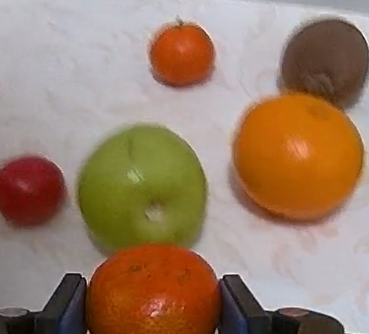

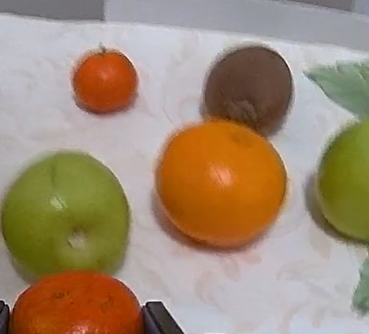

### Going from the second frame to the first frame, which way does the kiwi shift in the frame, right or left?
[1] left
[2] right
[2]

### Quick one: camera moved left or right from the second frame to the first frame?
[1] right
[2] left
[2]

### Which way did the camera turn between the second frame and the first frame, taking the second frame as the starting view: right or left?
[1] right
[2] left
[2]

